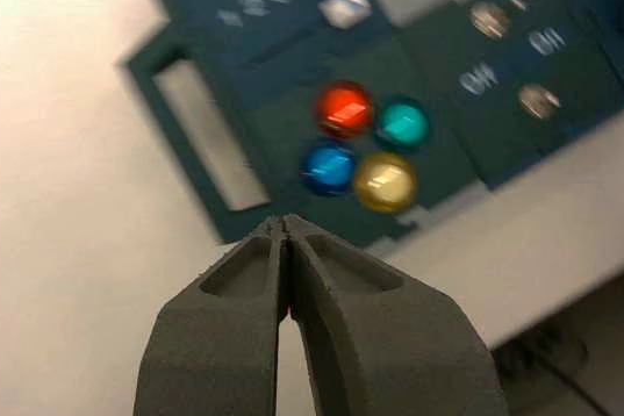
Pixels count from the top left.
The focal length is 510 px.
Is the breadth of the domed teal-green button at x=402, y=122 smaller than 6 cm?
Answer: yes
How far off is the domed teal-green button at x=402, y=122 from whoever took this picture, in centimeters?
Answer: 27 cm
